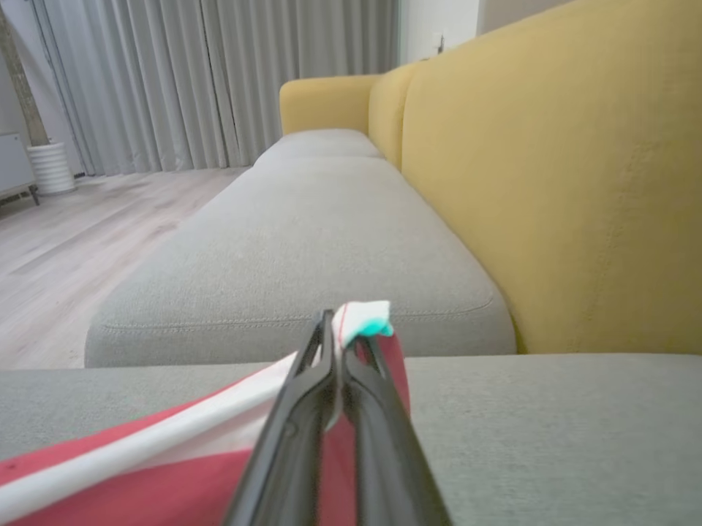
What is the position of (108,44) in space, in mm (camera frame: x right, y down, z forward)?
(-2022, -1832, 3014)

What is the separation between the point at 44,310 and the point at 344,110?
2.039 meters

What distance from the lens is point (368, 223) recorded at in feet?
2.092

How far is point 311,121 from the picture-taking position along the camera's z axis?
2.542 m

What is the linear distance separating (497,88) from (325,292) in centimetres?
40.3

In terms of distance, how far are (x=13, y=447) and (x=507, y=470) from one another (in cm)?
29.8

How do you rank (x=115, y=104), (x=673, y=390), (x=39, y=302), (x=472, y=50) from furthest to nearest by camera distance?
(x=115, y=104)
(x=39, y=302)
(x=472, y=50)
(x=673, y=390)

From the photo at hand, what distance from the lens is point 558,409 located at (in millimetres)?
236

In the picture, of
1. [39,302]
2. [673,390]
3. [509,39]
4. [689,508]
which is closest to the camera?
[689,508]

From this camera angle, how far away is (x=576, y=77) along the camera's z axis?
1.281 feet

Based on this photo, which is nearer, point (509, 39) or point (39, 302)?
point (509, 39)

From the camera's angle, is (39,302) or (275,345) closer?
(275,345)

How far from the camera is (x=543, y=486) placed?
0.594ft

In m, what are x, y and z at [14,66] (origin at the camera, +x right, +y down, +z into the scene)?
(-2.326, -1.367, 2.411)

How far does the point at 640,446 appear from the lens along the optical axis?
0.206m

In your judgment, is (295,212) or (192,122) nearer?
(295,212)

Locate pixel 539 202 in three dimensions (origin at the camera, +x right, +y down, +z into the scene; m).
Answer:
(0.225, -0.071, 0.447)

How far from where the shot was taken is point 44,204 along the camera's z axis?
2479 mm

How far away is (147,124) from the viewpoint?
3.271 m

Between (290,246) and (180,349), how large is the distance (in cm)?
21.3

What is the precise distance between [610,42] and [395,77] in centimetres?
127.8

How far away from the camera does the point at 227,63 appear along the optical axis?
3.135 m

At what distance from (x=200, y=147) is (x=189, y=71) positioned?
609 millimetres
